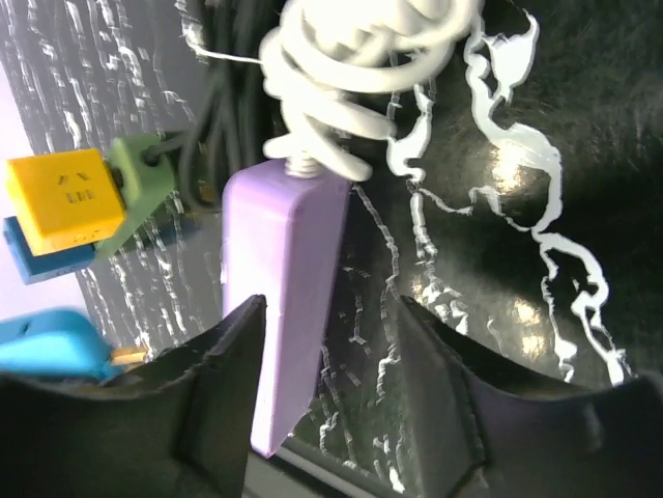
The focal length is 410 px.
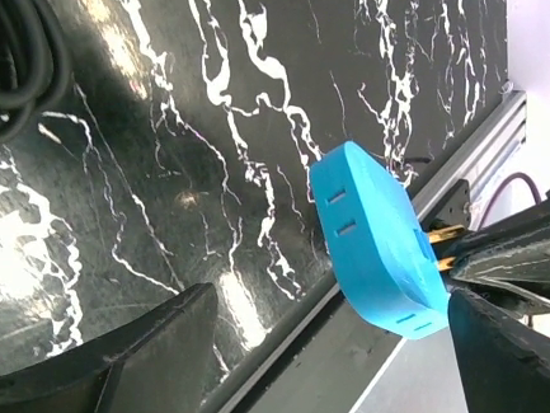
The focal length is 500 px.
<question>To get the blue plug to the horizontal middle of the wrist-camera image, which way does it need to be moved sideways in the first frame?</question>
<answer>right</answer>
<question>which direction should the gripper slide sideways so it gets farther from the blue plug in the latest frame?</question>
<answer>left</answer>
